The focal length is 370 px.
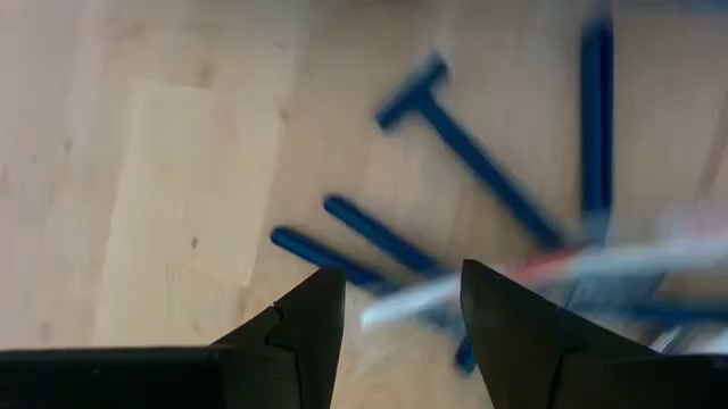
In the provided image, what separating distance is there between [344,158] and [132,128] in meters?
0.124

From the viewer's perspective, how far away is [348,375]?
0.600ft

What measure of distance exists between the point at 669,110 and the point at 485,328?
13.6 cm

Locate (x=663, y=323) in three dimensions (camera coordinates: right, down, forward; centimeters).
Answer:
(12.2, 4.7, 15.0)

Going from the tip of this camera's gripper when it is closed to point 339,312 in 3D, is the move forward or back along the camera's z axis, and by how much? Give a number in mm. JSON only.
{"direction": "back", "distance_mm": 18}

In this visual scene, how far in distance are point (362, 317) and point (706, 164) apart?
16.2 cm

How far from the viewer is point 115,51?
20.7 centimetres

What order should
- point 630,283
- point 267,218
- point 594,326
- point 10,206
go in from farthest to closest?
point 10,206
point 267,218
point 630,283
point 594,326

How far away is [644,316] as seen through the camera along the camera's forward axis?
0.487ft

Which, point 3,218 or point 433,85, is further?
point 3,218

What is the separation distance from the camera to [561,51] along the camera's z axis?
16.0 cm

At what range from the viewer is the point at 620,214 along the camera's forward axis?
0.157m

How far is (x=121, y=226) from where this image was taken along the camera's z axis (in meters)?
0.208

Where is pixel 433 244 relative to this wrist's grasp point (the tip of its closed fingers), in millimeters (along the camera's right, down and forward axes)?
(21, -2, 64)

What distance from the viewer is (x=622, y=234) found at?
157 mm

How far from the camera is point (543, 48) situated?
161 mm

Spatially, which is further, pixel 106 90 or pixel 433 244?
pixel 106 90

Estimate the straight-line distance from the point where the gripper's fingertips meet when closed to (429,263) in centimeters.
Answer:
6.7

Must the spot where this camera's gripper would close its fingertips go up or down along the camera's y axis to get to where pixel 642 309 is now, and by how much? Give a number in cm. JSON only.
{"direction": "down", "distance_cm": 2.2}

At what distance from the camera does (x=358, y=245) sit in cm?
18.1

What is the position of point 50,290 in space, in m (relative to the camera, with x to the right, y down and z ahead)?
(-0.189, 0.049, 0.218)

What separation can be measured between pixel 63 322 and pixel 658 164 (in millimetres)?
321

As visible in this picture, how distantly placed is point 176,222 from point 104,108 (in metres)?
0.080

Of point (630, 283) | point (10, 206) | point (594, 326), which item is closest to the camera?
point (594, 326)

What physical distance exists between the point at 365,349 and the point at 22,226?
0.220 m

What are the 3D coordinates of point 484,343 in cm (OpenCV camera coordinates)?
(2.8, 3.3, 8.9)

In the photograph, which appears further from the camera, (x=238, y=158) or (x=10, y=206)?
(x=10, y=206)
